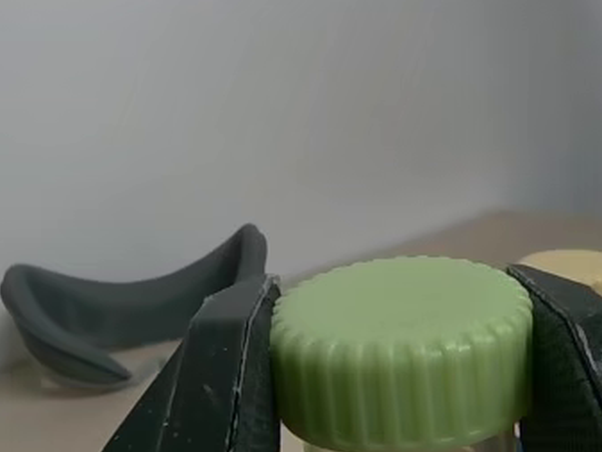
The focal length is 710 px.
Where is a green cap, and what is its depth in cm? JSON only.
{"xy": [401, 354], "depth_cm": 7.8}
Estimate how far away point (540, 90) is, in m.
0.842
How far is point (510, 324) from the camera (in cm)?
8.2
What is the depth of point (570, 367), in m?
0.074
